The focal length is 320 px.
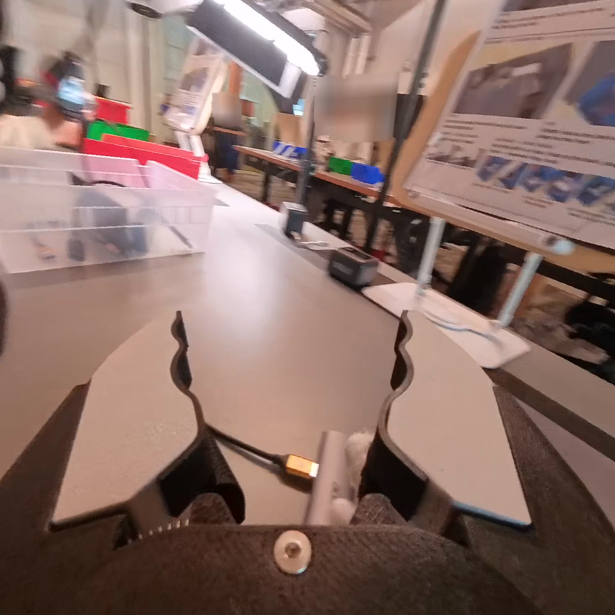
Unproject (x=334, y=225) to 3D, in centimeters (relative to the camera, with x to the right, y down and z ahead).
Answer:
(22.7, -70.4, 290.4)

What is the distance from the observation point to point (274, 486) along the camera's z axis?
0.687ft

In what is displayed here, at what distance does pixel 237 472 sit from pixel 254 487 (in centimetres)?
1.6

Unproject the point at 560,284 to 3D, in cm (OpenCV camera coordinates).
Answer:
(296.0, -24.0, 399.0)

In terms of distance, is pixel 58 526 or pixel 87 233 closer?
pixel 58 526

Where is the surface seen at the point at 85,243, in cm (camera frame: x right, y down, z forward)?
(-28.3, -7.9, 40.3)

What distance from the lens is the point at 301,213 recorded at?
0.732 m

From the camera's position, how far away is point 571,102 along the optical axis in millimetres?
387

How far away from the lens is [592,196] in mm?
361

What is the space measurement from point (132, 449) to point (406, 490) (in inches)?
2.33

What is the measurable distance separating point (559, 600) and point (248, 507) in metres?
0.184

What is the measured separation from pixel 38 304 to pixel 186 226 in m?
0.232

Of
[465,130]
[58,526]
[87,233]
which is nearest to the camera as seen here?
[58,526]

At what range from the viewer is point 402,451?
6.9 centimetres

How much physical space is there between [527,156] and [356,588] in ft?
1.614

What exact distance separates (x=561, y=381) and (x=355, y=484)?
36.7cm

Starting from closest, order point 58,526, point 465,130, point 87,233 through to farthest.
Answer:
point 58,526
point 87,233
point 465,130

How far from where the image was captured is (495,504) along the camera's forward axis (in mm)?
60

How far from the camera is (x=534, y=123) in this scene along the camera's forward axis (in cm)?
40.9

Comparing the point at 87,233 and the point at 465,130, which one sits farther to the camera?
the point at 465,130

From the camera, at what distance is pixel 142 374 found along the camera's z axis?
0.086 meters

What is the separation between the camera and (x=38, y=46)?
15.338 ft
